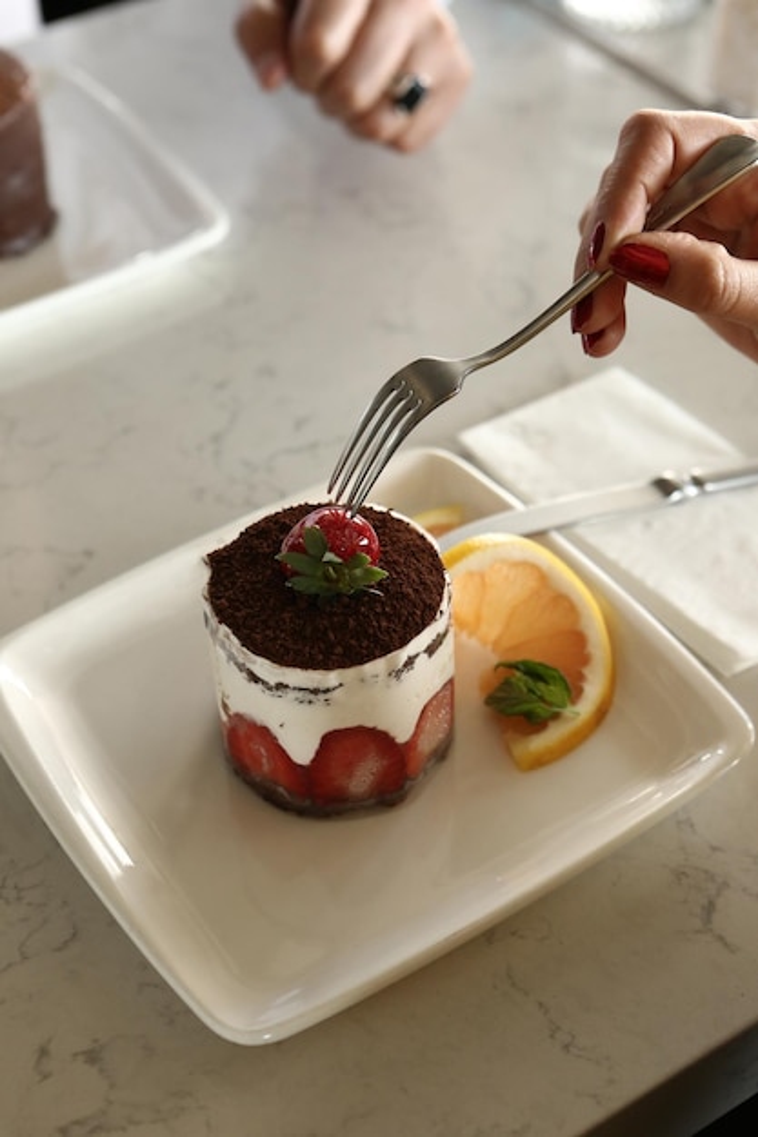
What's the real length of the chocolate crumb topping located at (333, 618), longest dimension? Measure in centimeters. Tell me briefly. Measured end to end, the chocolate crumb topping located at (333, 618) is approximately 6.5cm.
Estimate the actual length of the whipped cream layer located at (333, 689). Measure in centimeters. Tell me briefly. Judging from the image, the whipped cream layer located at (333, 689) is about 6.5cm long.
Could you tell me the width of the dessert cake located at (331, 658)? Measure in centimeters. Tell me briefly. The dessert cake located at (331, 658) is roughly 6.6cm across.
